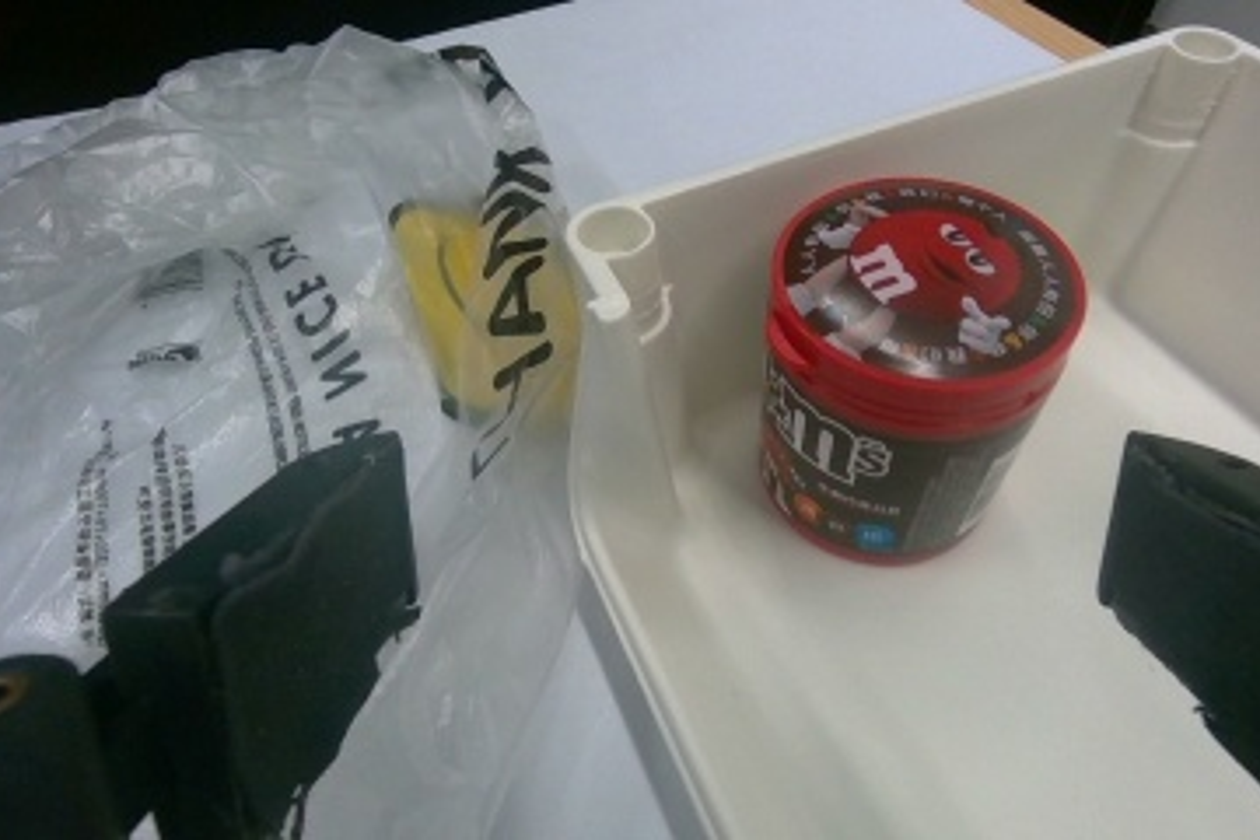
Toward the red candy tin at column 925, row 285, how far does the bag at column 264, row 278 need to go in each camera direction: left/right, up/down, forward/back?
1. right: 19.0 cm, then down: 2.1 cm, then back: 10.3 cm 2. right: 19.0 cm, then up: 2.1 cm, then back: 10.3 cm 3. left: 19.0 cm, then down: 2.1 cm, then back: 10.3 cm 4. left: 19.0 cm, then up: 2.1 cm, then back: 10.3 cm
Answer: 1
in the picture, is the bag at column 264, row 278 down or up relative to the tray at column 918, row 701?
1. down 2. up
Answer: 2
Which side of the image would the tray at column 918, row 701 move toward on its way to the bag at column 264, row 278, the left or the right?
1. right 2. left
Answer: 2
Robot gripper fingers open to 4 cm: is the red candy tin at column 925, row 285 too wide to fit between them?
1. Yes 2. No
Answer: 1
